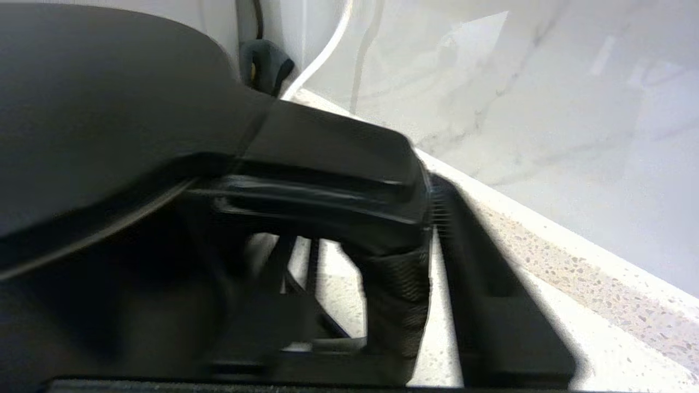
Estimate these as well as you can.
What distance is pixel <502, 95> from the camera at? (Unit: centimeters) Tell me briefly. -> From the lens, pixel <502, 95> is about 27.0 cm away.
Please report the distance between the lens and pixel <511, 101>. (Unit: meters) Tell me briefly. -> From the viewpoint of this photo, pixel <511, 101> is 0.267 m away.
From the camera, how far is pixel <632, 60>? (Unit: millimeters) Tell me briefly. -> From the viewpoint of this photo, pixel <632, 60> is 210 mm away.
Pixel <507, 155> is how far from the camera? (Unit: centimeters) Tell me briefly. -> From where the picture was taken, pixel <507, 155> is about 28.5 cm away.
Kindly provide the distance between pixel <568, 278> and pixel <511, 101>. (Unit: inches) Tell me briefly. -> Pixel <511, 101> lies at a distance from pixel <568, 278> of about 5.7 in.
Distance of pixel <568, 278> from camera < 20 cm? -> no
